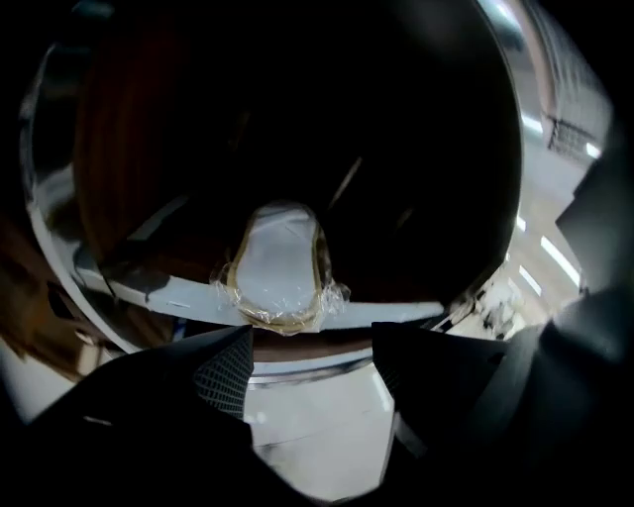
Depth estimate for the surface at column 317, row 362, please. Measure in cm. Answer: 36.7 centimetres.
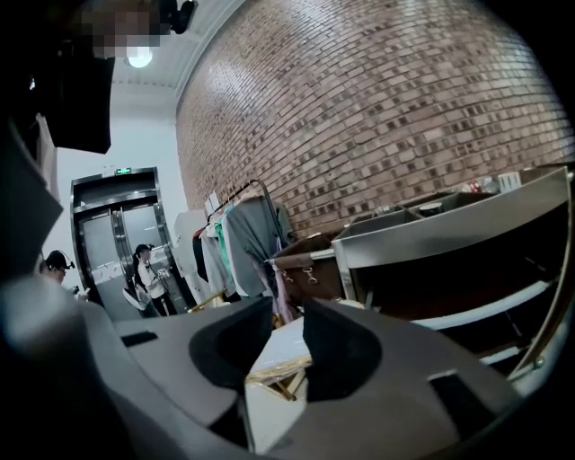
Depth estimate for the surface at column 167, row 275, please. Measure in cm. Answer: 222.4 centimetres.
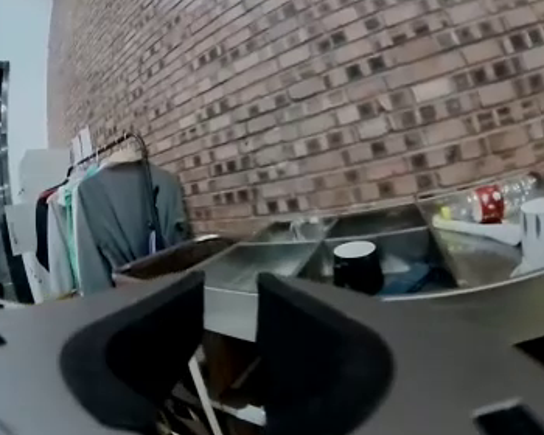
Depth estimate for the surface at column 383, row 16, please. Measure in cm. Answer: 51.6 centimetres.
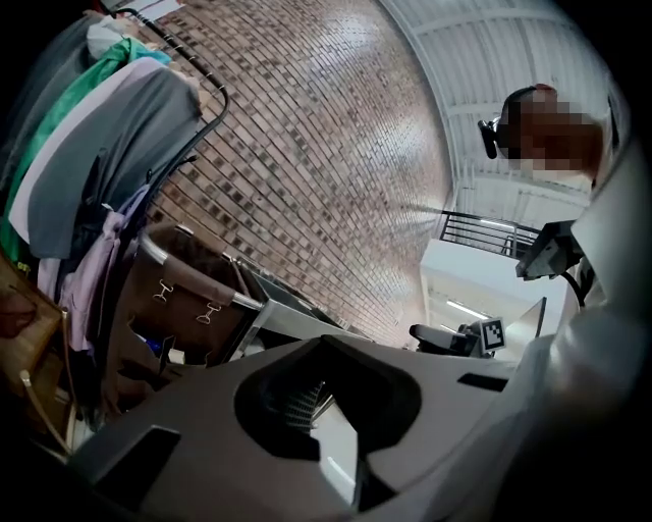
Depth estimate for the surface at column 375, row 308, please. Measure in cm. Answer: 194.5 centimetres.
